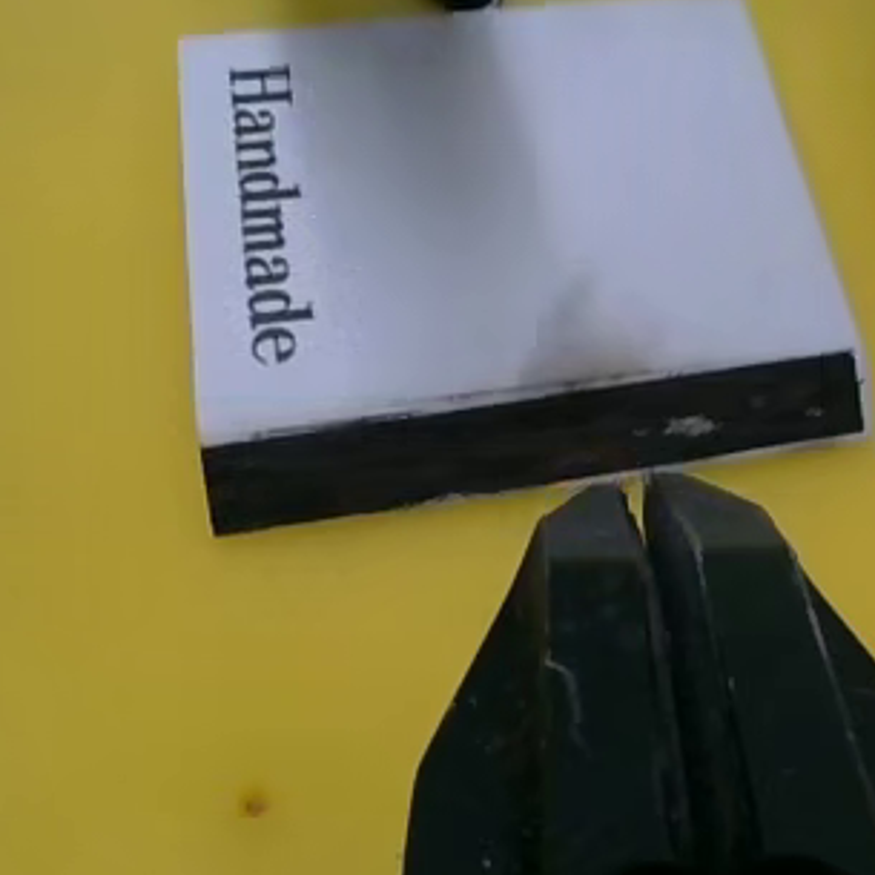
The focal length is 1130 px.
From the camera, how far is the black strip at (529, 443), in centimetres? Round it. roughly 14 cm
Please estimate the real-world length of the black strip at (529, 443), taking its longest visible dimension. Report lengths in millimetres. roughly 81 mm
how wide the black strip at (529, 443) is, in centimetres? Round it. roughly 1 cm
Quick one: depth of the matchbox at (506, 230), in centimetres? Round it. roughly 15 cm
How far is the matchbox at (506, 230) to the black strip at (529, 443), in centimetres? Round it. roughly 3 cm
